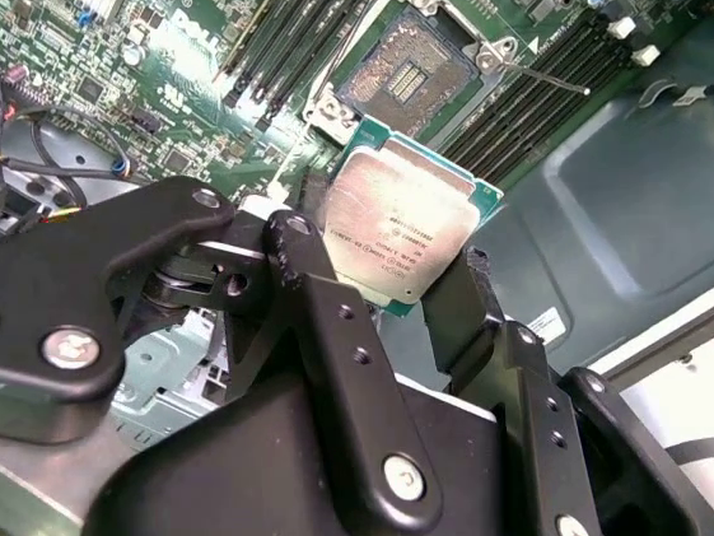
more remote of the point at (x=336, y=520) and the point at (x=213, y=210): The point at (x=213, y=210)
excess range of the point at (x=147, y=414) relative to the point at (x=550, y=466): 23 cm
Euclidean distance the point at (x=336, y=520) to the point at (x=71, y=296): 5 cm
